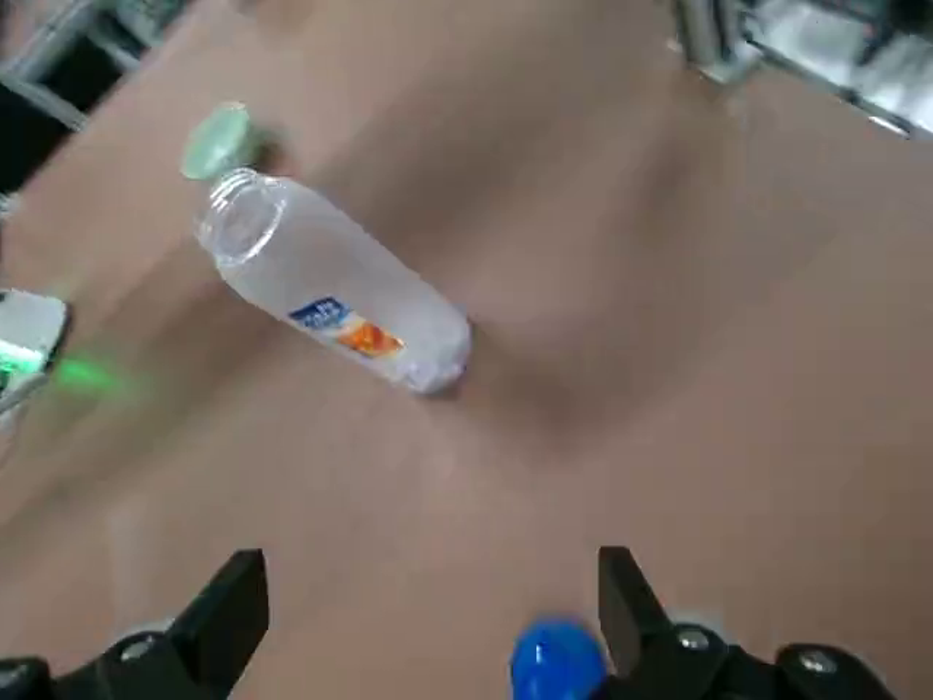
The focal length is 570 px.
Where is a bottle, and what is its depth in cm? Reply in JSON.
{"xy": [286, 248], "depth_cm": 35.2}
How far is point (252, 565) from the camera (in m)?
0.130
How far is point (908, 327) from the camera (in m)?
0.348
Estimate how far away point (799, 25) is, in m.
0.458
